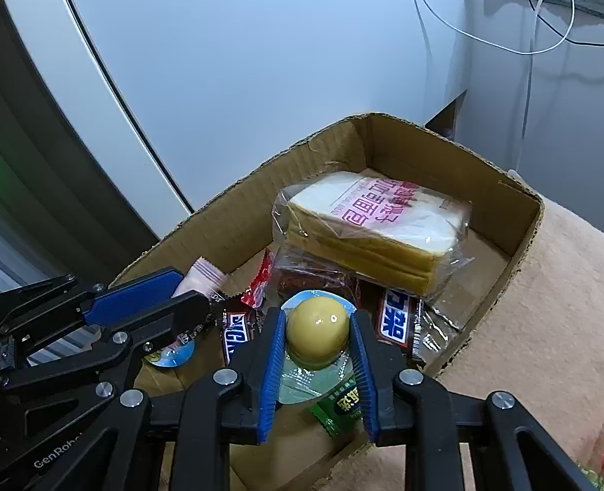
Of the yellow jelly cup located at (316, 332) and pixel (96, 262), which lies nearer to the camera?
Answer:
the yellow jelly cup located at (316, 332)
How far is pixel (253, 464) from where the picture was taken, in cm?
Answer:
roughly 15.2 cm
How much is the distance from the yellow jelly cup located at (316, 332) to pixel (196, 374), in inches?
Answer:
roughly 5.2 in
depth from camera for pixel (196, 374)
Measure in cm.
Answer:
roughly 19.3 cm
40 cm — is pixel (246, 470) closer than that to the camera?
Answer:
yes
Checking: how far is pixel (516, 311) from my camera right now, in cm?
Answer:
roughly 17.1 cm
